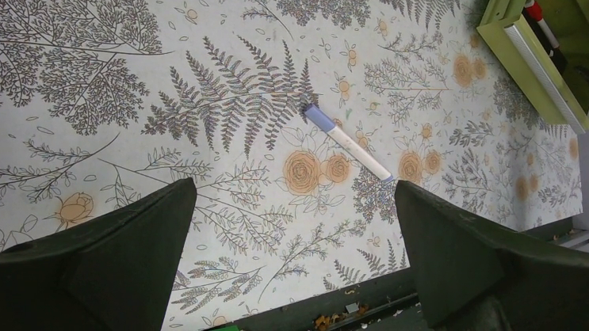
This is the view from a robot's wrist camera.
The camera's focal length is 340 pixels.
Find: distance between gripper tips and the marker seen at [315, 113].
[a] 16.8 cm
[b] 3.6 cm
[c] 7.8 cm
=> [a] 16.8 cm
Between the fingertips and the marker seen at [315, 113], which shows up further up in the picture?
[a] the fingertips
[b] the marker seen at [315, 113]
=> [b] the marker seen at [315, 113]
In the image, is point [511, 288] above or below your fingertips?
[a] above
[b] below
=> [b] below
